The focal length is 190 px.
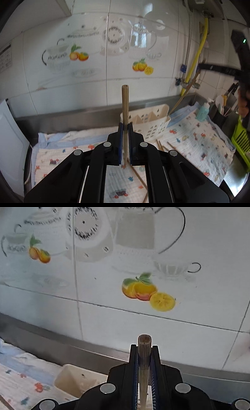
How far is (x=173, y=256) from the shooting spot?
0.297 m

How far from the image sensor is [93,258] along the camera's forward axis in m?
0.345

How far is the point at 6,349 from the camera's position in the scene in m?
0.536

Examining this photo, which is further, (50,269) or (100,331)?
(100,331)

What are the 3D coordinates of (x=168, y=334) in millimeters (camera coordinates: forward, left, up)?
(374, -84, -51)

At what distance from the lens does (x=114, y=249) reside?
0.324 metres

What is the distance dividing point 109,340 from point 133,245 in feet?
0.722

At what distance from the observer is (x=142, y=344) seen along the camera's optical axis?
113 mm

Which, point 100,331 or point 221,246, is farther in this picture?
point 100,331

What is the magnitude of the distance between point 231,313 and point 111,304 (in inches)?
8.94

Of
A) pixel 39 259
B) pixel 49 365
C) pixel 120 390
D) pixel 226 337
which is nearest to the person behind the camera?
pixel 120 390

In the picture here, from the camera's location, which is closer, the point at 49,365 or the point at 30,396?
the point at 30,396

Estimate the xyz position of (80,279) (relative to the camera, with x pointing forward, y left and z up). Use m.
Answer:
(0.376, 0.088, 0.057)

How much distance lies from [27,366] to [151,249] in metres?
0.475

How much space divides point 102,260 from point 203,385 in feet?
1.100

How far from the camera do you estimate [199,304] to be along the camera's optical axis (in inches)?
12.69

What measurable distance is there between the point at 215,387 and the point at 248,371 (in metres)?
0.086

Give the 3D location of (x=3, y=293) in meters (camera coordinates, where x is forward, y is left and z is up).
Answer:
(0.494, 0.362, 0.040)

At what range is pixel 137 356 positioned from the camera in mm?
110

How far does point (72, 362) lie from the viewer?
0.477 m

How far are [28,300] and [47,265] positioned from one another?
13.5 cm

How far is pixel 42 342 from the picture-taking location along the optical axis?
0.486 metres

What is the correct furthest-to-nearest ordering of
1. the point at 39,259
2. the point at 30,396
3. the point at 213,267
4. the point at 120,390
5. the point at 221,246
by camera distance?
the point at 30,396 > the point at 39,259 > the point at 213,267 > the point at 221,246 > the point at 120,390
